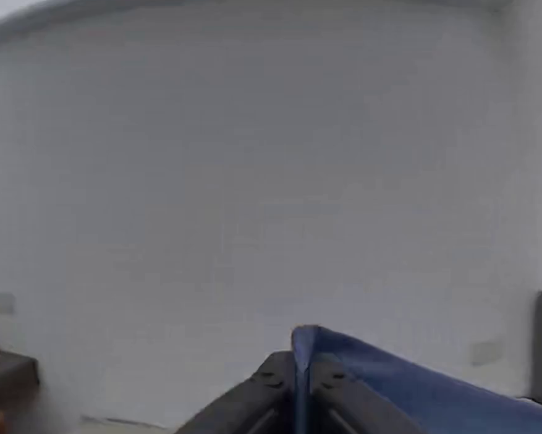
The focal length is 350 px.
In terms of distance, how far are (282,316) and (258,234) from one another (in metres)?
0.324

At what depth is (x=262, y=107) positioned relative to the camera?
4.334ft

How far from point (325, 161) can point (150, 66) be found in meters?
0.826

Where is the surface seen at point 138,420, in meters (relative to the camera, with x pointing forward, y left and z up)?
(1.272, 0.577, -0.858)

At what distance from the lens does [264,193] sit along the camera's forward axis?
1308mm

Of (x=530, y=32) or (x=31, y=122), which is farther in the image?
(x=31, y=122)

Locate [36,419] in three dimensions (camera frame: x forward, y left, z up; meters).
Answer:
(1.273, 1.147, -0.967)

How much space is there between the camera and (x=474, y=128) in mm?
1314

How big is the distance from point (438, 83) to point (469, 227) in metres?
0.636

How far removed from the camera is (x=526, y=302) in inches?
47.17

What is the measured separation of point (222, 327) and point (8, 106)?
4.654ft

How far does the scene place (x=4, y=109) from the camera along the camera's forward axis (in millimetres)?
1330

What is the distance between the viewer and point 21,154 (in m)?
1.322

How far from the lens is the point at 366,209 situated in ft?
4.273

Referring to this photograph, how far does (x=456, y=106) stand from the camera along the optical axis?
1.318 m

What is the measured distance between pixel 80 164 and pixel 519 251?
192.0 cm

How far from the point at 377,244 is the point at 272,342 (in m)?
0.551

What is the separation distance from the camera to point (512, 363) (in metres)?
1.237

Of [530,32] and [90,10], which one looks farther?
[90,10]

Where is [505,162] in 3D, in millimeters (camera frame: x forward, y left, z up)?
(1306, -1027, 238)
